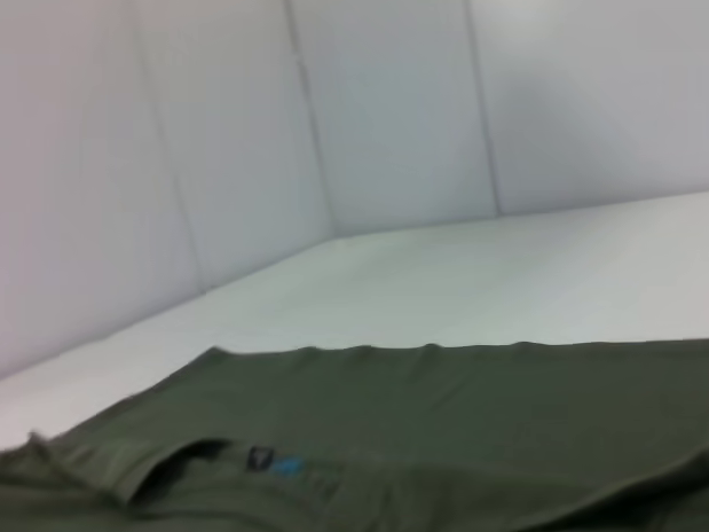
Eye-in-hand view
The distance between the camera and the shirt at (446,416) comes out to 0.473 m.
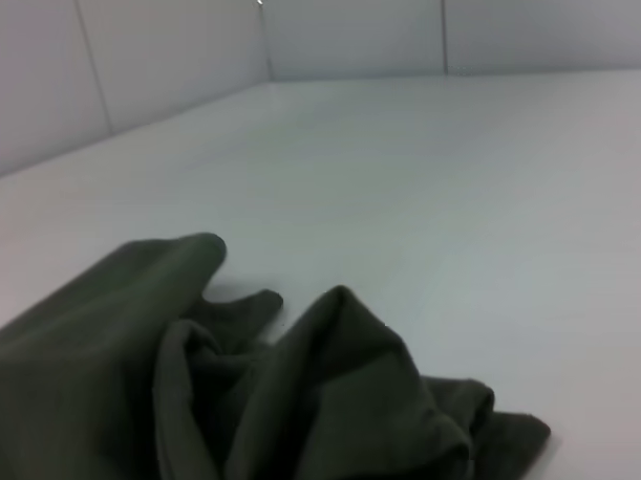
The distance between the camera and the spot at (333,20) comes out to 1.140 m.
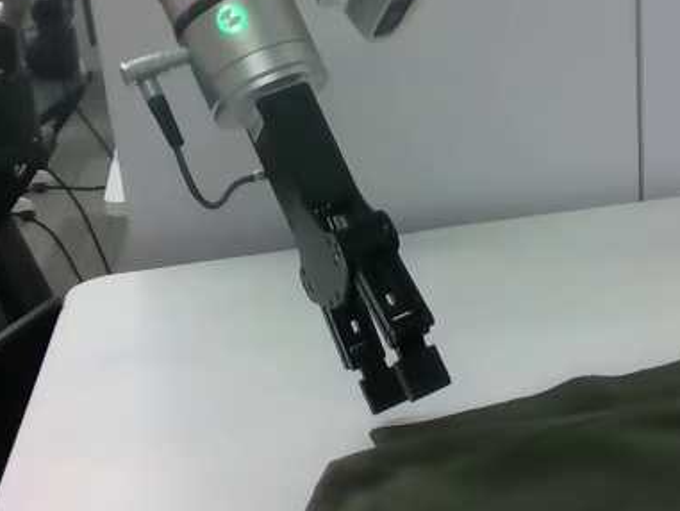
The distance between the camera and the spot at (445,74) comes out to 0.806 m.
